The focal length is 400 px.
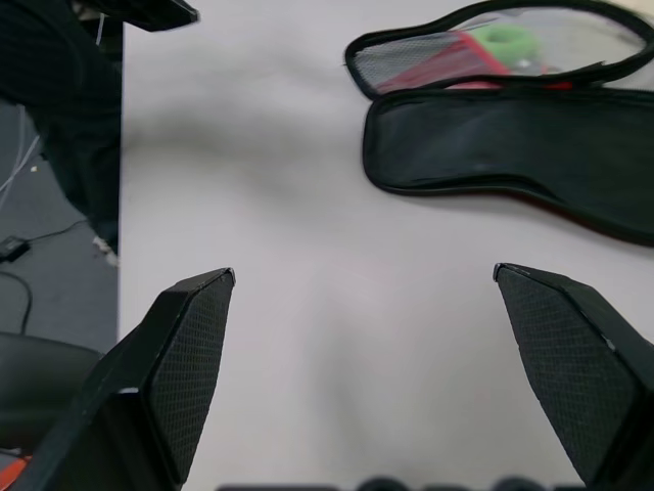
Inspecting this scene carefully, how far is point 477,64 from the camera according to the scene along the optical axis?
33.3cm

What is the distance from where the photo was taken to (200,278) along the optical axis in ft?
0.30

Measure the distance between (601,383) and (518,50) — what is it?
362mm

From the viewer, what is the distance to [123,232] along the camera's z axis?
25.5 centimetres

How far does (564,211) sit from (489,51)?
18.4 centimetres

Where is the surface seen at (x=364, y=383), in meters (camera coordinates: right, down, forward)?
(0.018, 0.059, 0.173)

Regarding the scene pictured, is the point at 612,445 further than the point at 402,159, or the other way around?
the point at 402,159

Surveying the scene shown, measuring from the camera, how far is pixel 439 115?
0.959 ft

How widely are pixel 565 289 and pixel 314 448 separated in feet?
0.39

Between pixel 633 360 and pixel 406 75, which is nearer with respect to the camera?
pixel 633 360

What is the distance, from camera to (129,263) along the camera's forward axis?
23.7cm

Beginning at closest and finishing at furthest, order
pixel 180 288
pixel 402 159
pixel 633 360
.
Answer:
pixel 633 360
pixel 180 288
pixel 402 159

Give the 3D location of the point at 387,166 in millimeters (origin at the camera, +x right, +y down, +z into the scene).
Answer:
(43, -51, 263)

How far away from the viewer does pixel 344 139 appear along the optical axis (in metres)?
0.29

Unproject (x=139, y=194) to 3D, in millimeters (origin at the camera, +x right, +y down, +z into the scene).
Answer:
(-125, -34, 274)

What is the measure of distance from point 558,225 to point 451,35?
0.23 meters

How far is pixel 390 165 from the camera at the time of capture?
263 mm

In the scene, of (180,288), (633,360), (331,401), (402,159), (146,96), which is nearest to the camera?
(633,360)

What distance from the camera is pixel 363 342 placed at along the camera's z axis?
18.4cm

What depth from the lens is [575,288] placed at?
0.255 feet

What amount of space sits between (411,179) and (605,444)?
0.20 meters

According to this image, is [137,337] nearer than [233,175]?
Yes

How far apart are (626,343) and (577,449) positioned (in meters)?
0.02
